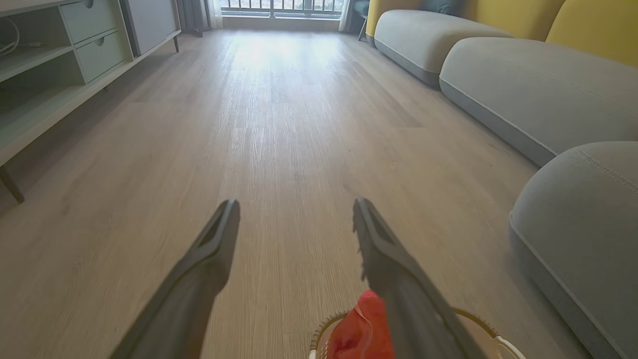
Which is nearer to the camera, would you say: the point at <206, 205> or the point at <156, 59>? the point at <206, 205>
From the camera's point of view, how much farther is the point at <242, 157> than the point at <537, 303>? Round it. around 41 cm
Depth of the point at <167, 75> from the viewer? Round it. around 182 cm
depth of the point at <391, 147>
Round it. around 121 cm
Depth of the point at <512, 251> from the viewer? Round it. around 80 cm
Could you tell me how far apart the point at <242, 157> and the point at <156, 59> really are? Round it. around 163 cm
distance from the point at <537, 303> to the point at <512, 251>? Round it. around 16 cm
